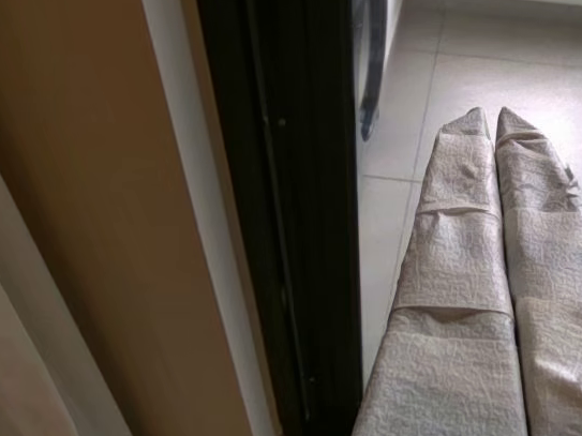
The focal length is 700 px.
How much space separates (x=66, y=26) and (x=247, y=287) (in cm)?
41.7

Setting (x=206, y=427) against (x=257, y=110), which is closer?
(x=257, y=110)

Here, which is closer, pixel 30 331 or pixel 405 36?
pixel 30 331

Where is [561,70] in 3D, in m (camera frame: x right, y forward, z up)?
(0.760, 1.857, 0.413)

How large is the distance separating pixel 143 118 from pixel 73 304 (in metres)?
0.309

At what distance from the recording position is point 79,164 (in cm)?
68.3

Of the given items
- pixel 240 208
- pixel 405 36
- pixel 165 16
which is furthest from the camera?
pixel 405 36

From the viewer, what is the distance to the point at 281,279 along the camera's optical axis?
904mm

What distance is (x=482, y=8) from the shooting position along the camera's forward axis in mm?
2048

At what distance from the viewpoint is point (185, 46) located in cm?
63.6

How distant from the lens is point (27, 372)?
0.711 m

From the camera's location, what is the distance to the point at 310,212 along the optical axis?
88.0 centimetres

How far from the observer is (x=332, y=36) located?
69.5 centimetres

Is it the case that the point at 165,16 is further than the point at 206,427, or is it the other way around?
the point at 206,427

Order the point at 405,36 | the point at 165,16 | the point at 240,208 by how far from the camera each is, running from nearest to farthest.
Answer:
the point at 165,16 < the point at 240,208 < the point at 405,36

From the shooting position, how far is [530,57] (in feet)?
6.229

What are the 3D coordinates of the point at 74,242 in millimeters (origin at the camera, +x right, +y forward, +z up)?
(-212, 769, -25)

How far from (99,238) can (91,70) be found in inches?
8.23

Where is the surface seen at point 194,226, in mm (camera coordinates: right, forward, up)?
(-88, 711, -9)

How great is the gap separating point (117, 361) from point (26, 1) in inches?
19.34

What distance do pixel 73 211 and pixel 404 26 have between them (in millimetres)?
1516

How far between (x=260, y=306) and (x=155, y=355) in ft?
0.452

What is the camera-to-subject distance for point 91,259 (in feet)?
2.571
